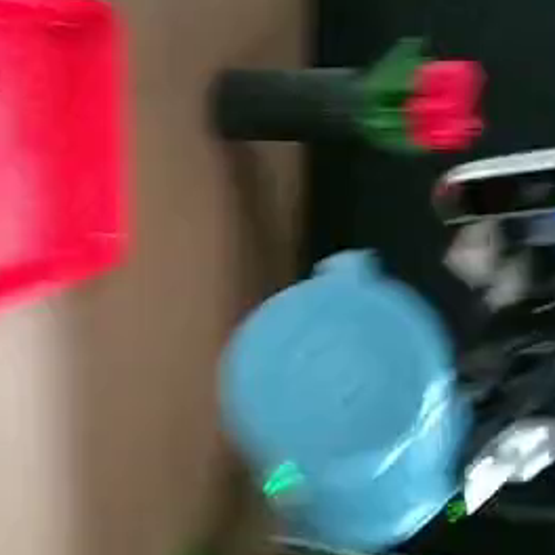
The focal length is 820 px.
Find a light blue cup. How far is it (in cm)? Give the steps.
Position in the image: (343, 406)
Endpoints: (276, 297), (431, 517)
Size in the image = sqrt((431 - 276)^2 + (517 - 297)^2) = 269 px
Real size ≈ 10.9 cm
Depth = focal length * real size / size in the image = 820 * 10.9 / 269 = 33.2 cm
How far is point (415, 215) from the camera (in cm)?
140.7
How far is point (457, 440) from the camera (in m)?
0.329
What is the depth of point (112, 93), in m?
0.825
